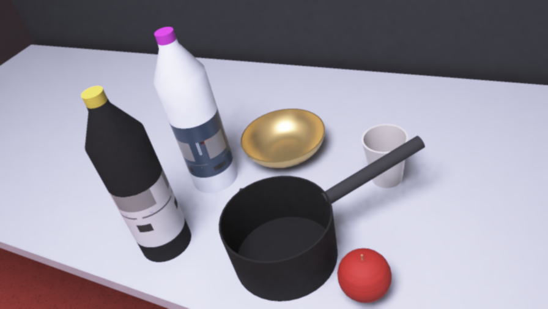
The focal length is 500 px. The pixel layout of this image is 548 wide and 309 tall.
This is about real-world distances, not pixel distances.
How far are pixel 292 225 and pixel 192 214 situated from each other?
191 mm

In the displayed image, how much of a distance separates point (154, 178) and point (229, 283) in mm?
200

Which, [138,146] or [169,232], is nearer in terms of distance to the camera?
[138,146]

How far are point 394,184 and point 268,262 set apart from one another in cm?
30.0

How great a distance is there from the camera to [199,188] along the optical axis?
940 mm

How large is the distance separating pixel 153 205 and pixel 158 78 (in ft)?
0.665

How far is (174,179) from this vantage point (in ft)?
3.236

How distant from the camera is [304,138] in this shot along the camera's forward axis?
3.273ft

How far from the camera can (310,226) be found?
2.693ft

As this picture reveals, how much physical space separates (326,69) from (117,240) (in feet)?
2.033

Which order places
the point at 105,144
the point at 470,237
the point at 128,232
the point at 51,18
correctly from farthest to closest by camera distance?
the point at 51,18 > the point at 128,232 > the point at 470,237 > the point at 105,144

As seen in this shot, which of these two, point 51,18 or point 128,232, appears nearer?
point 128,232

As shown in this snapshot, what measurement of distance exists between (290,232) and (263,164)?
0.500 feet

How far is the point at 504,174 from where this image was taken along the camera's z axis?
2.732ft

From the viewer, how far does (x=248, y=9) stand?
1.212 metres

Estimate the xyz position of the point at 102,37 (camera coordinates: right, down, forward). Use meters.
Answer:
(-0.524, -0.356, 1.517)

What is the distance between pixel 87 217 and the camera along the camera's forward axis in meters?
0.948

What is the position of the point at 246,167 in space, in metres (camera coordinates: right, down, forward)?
(-0.054, 0.026, 0.972)

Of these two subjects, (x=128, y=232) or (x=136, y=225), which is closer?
(x=136, y=225)

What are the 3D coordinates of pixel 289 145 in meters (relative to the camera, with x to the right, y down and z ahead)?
(0.031, -0.018, 0.992)

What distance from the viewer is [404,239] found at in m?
0.770

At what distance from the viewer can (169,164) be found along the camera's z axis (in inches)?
40.41

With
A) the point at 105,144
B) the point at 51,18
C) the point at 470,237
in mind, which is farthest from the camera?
the point at 51,18
